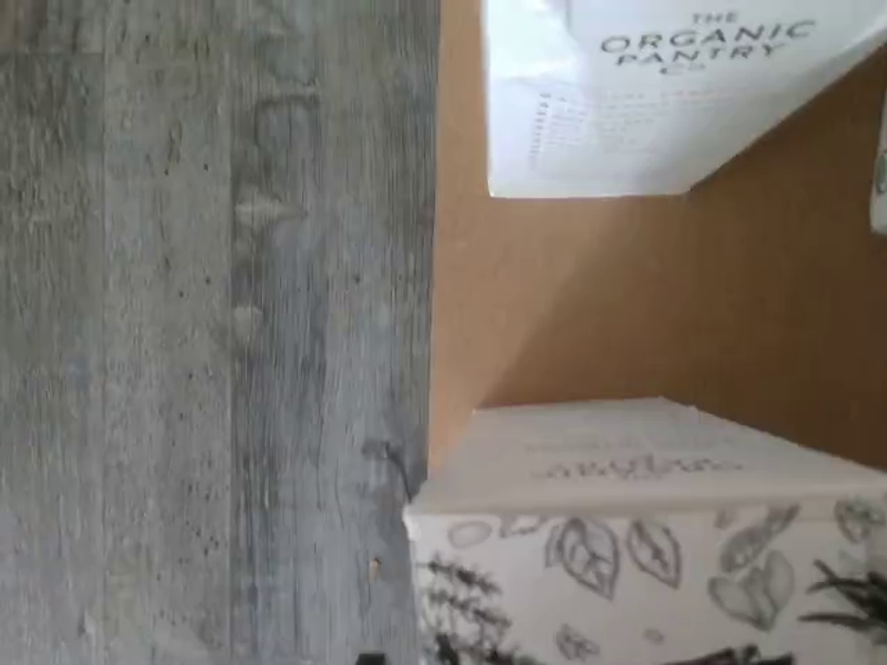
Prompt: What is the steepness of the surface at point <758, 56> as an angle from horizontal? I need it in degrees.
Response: 87

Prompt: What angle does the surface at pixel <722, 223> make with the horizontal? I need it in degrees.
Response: 2

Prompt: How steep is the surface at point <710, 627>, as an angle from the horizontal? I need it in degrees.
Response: 3

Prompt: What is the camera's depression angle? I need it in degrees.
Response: 88

